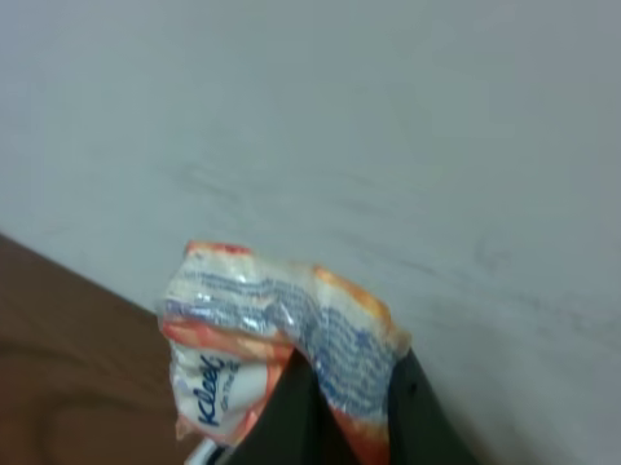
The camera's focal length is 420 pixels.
Which one's nearer, the spot at <502, 283> or the small orange-and-white tissue pack at <280, 342>?
Answer:
The small orange-and-white tissue pack at <280, 342>
Q: distance between the small orange-and-white tissue pack at <280, 342> and the spot at <299, 122> in metres?
Answer:
~0.170 m
Estimate depth: the spot at <554, 105>. Answer in metres.
Answer:
~0.168 m
Estimate the camera's range to the spot at <494, 289>. Answer in metres.
Answer:
~0.214 m
Estimate the camera's range to the spot at <115, 407>. Answer in metres.
Answer:
~0.303 m
